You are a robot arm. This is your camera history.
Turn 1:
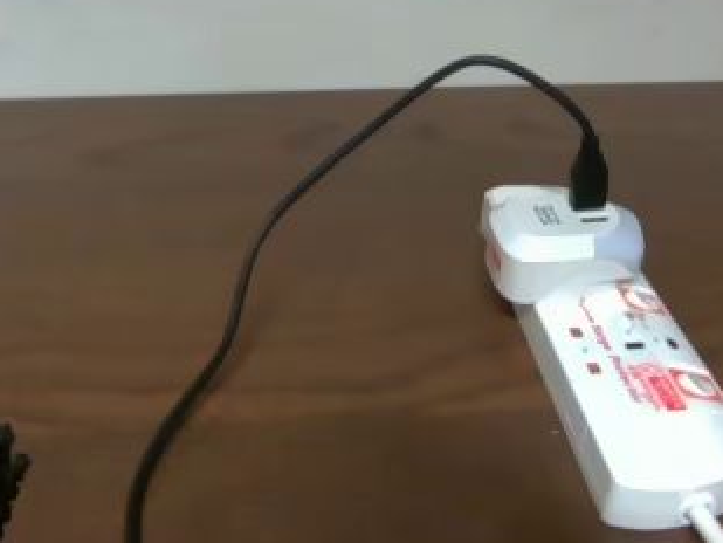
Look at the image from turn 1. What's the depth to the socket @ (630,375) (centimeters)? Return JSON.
{"result_cm": 30.9}
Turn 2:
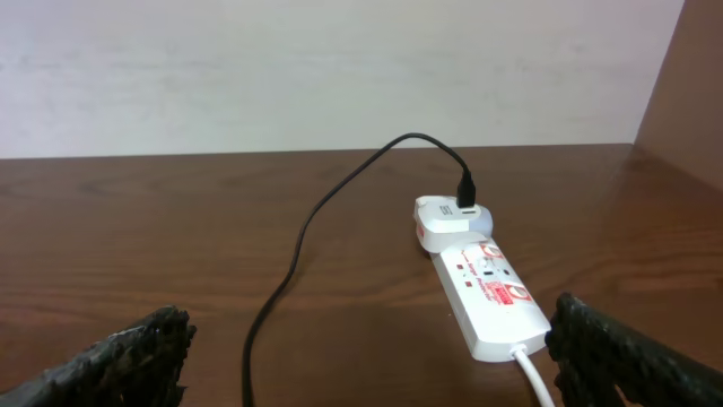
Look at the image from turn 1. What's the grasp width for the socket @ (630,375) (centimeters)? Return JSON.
{"result_cm": 6.5}
